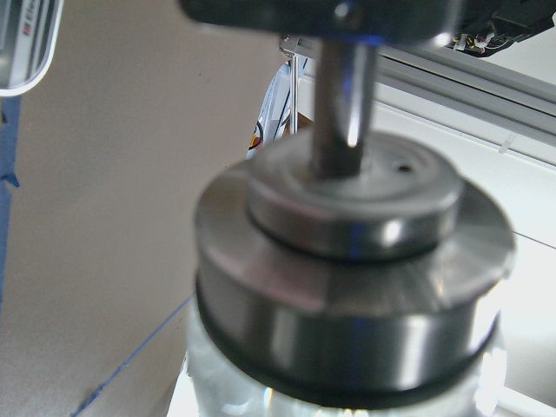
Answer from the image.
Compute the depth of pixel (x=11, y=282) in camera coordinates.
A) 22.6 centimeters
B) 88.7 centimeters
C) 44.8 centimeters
A
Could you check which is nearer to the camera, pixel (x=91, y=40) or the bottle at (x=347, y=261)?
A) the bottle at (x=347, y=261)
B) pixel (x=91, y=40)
A
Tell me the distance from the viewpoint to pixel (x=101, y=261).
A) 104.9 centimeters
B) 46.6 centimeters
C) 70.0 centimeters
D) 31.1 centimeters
D
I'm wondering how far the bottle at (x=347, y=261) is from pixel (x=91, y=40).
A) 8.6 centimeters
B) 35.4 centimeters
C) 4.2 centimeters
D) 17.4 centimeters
D
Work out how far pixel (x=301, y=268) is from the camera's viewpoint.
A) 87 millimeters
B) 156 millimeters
B
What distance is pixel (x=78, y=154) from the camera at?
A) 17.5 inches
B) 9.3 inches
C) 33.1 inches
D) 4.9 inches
B
